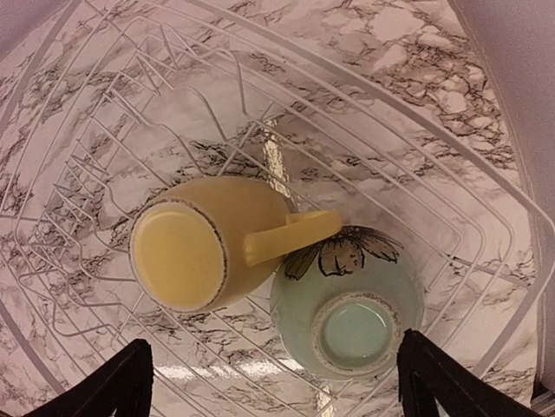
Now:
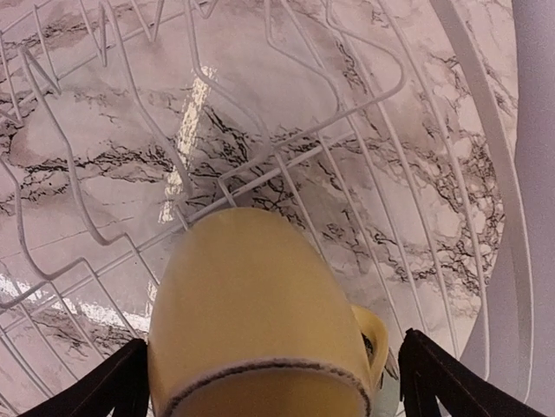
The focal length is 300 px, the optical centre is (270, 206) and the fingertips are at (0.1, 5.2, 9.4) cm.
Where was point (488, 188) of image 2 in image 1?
[447, 69]
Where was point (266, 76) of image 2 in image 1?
[216, 103]
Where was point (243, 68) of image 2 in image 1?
[201, 108]
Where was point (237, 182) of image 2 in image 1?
[227, 174]
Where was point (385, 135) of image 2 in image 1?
[315, 88]
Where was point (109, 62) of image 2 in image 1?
[131, 148]
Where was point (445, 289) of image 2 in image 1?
[456, 176]
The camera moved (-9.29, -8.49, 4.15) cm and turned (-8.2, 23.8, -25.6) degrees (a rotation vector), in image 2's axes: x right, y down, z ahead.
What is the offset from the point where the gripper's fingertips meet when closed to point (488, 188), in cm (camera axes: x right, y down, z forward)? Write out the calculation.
Same point in image 1: (447, 69)
Lens distortion: noticeable, but triangulation still works here
Corrected for the turn = (447, 69) rotated by (8.2, -23.8, 25.6) degrees = (357, 100)
Disparity in x = 357 - 488 = -131 px
Pixels from centre = 357 - 270 = 87 px
Depth = (focal length * move right - pixels from centre * move ahead) / disparity = (300 * (-9.29) - 87 * 4.15) / (-131) = (-2787 - 361.05) / (-131) = -3148.05 / (-131) = 24.0 cm
Right of the camera ≈ 21.5 cm
Down from the camera ≈ -1.7 cm
Offset = (right, down, depth) - fingertips = (21.5, -1.7, 24.0) - (0.1, 5.2, 9.4) = (21.4, -6.9, 14.6) cm
Between the fingers? no
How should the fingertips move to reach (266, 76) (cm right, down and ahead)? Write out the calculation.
Same point in image 1: (216, 103)
Lens distortion: small
Corrected for the turn = (216, 103) rotated by (8.2, -23.8, 25.6) degrees = (141, -15)
Disparity in x = 141 - 266 = -125 px
Pixels from centre = 141 - 270 = -129 px
Depth = (focal length * move right - pixels from centre * move ahead) / disparity = (300 * (-9.29) - (-129) * 4.15) / (-125) = (-2787 - (-535.35)) / (-125) = -2251.65 / (-125) = 18.0 cm
Right of the camera ≈ -0.2 cm
Down from the camera ≈ -8.4 cm
Offset = (right, down, depth) - fingertips = (-0.2, -8.4, 18.0) - (0.1, 5.2, 9.4) = (-0.3, -13.6, 8.6) cm
Between the fingers? no
